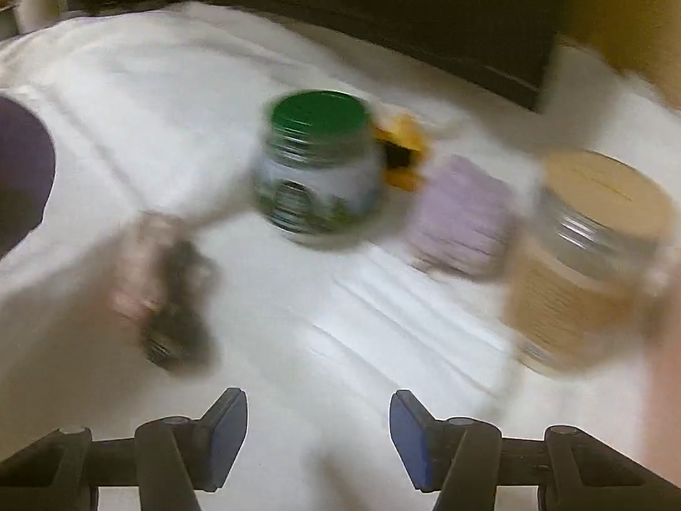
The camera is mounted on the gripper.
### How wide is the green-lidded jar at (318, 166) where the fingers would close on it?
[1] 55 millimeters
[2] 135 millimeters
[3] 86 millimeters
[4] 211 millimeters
[3]

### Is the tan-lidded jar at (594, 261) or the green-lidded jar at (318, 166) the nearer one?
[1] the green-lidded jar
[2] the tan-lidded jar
[2]

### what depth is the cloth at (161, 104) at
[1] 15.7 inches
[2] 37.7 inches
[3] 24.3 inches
[1]

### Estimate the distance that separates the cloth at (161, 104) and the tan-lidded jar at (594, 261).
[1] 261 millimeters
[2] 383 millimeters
[2]

